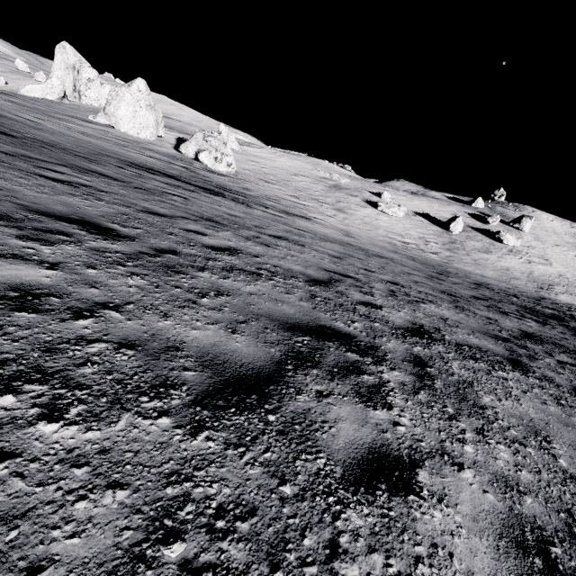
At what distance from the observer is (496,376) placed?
454 cm

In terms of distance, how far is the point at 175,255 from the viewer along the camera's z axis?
459 cm

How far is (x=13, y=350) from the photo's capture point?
1843mm

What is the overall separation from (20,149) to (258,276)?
8.31 metres

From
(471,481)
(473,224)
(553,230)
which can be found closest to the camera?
(471,481)

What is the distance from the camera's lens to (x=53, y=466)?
1335mm

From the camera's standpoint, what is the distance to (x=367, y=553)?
1458 millimetres

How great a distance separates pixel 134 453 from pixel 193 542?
1.75ft

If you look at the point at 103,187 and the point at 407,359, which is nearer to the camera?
the point at 407,359

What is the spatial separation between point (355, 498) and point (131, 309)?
7.87 feet

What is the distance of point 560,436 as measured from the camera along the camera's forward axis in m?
3.38

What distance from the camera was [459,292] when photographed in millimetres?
12562

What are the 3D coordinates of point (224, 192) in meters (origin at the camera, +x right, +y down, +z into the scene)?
(-3.77, -5.69, 17.09)

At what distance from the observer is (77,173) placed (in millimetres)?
7852

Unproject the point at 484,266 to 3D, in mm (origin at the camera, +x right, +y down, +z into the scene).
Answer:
(19727, -2122, 28891)

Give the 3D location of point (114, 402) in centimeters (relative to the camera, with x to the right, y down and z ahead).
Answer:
(-106, 70, 176)

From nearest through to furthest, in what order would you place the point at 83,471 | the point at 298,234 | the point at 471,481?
the point at 83,471 → the point at 471,481 → the point at 298,234

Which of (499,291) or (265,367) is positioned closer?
(265,367)

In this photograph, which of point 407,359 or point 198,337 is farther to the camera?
point 407,359

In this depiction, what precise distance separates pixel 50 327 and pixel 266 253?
5.12 meters

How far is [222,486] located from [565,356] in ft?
32.4

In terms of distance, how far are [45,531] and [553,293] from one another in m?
35.4

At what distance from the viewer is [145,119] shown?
2623 centimetres
